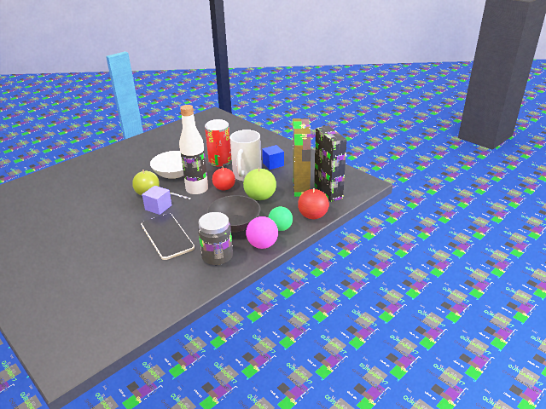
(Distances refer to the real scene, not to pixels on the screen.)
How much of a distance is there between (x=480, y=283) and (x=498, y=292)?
8.2cm

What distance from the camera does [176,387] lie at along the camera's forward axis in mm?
1773

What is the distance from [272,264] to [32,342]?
0.485 meters

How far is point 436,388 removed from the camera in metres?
1.743

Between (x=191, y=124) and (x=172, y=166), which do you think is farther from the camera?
(x=172, y=166)

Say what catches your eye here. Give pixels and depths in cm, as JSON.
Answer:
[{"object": "ball", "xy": [262, 233], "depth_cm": 106.0}, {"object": "bowl", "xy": [168, 164], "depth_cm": 141.5}]

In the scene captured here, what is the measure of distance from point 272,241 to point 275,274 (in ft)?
3.943

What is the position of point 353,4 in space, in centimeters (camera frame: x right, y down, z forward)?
(70.9, -175.9, 435.1)

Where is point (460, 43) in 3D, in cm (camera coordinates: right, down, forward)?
(172.4, -148.0, 455.5)

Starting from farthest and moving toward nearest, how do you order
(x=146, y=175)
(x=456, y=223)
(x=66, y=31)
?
1. (x=66, y=31)
2. (x=456, y=223)
3. (x=146, y=175)

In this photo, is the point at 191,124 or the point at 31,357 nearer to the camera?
the point at 31,357

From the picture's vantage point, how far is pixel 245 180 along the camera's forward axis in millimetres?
1241

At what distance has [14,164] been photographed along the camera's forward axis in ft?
10.442

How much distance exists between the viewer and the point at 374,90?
4.088 metres

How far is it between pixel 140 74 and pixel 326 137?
12.423 ft

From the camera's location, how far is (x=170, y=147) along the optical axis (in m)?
1.523

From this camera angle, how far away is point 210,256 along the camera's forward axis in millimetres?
1041

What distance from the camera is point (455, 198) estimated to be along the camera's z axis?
8.981 feet
